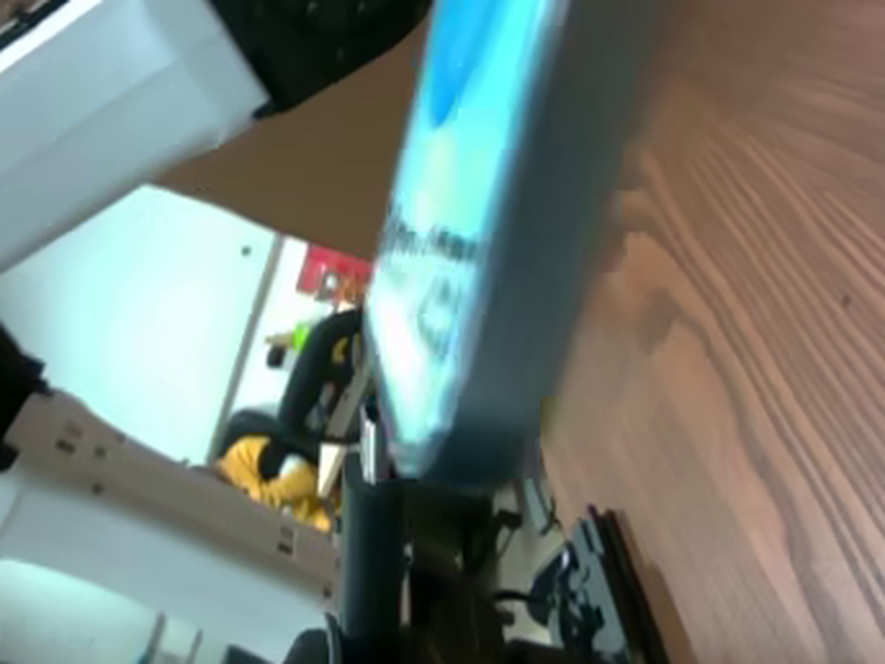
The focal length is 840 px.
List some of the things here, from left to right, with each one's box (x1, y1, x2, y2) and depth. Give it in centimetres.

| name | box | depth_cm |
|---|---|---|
| black office chair | [219, 309, 363, 463] | 205.7 |
| red poster | [296, 247, 373, 296] | 237.9 |

